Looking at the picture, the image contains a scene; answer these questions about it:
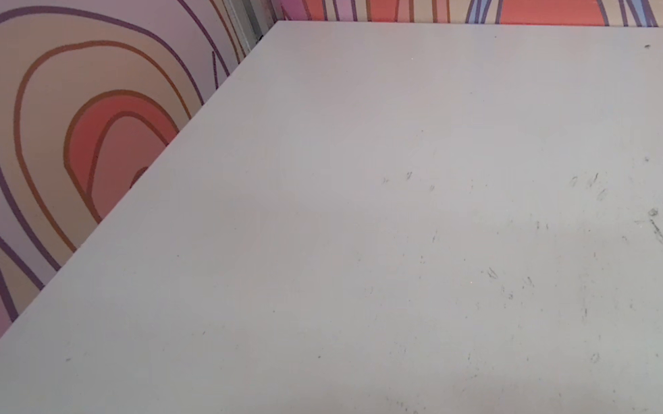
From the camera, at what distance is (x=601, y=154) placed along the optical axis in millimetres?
242

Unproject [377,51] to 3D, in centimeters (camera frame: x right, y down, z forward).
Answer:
(4.2, -11.7, 38.9)

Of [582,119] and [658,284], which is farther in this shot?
[582,119]

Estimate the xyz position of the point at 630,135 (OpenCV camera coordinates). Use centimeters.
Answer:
(17.9, -4.2, 24.5)

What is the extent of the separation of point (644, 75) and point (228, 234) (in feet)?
0.95

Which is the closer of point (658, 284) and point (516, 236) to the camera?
point (658, 284)

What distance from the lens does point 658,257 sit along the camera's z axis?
18.4 centimetres

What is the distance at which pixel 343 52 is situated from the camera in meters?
0.40

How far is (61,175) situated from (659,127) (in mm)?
376

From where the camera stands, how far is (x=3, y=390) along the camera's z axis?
0.24 meters

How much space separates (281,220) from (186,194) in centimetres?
7.0

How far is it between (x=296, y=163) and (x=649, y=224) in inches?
8.31

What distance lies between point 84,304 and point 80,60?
0.16 metres

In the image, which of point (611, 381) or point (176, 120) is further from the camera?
point (176, 120)

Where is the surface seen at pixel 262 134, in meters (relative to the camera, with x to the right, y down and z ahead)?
(-0.041, -0.044, 0.339)

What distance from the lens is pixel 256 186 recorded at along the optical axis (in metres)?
0.30

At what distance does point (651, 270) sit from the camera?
180mm

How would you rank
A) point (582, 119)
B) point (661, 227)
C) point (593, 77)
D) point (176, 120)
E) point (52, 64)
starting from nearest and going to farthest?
1. point (661, 227)
2. point (582, 119)
3. point (593, 77)
4. point (52, 64)
5. point (176, 120)

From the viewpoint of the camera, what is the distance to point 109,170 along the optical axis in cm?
37.4

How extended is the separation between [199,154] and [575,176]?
24.1 centimetres

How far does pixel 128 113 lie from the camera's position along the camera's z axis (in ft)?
1.27

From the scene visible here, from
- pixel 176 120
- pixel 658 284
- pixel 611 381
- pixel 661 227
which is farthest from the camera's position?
pixel 176 120

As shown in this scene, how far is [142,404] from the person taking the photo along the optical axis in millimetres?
213
